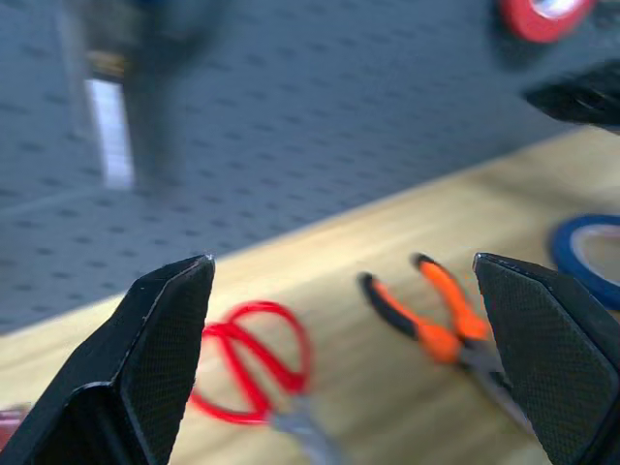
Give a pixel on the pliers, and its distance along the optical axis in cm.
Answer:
(441, 343), 24.9 cm

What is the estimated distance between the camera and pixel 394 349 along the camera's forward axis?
26.4cm

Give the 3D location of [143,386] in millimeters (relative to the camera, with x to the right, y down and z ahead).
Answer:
(-28, 26, 65)

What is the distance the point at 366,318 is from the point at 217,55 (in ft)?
0.677

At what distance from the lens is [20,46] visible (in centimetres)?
19.4

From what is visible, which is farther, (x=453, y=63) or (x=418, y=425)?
(x=453, y=63)

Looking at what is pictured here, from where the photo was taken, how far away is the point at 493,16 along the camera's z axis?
31.4 cm

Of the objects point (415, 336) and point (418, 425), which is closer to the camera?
point (418, 425)

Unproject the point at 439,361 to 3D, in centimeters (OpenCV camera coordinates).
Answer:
(8.8, 8.5, 25.5)

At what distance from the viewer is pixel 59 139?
22.6 centimetres

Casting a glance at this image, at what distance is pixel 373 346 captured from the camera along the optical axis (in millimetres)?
266

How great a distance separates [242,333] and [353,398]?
0.288 ft

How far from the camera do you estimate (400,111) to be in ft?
1.083

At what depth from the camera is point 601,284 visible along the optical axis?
0.283 m

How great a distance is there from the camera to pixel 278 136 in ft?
0.955

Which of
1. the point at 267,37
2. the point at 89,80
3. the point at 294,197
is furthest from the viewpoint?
the point at 294,197

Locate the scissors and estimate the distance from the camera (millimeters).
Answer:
(254,363), 259 millimeters

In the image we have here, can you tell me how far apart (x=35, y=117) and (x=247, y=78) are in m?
0.127

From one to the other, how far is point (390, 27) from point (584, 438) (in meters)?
0.288
